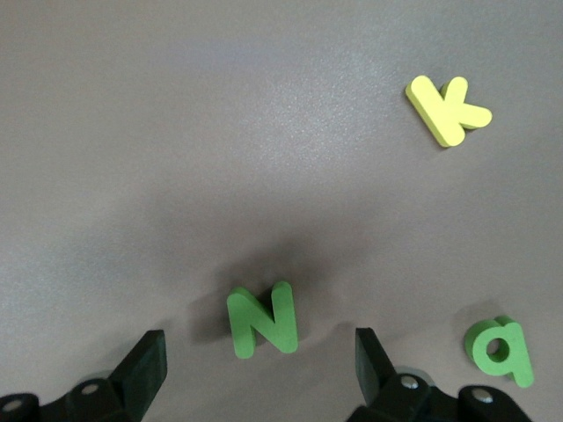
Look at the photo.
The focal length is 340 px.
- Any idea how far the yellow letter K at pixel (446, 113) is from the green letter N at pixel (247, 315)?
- Roughly 0.122 meters in a straight line.
